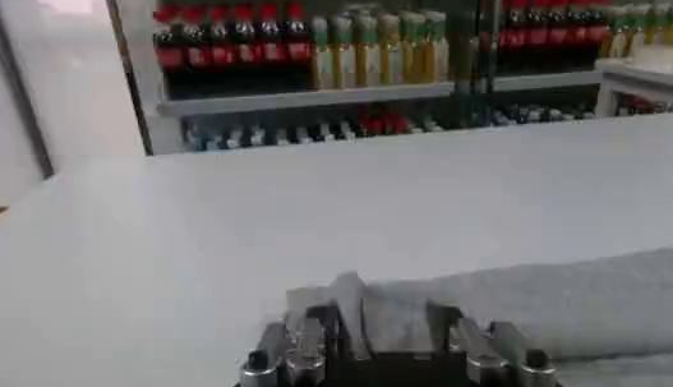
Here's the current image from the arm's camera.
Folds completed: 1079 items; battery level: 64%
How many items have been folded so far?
1079 items
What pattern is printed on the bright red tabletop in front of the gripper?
The tabletop is actually plain white, with no printed pattern.
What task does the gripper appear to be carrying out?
It seems to be handling a piece of grey fabric on a table.
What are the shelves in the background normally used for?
Storing and displaying drinks
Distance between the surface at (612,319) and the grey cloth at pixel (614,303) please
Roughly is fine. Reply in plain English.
Best guess: 2 cm.
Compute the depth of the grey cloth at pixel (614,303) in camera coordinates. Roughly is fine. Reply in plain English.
Approximately 24 cm.
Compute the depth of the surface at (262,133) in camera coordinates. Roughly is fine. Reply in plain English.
136 cm.
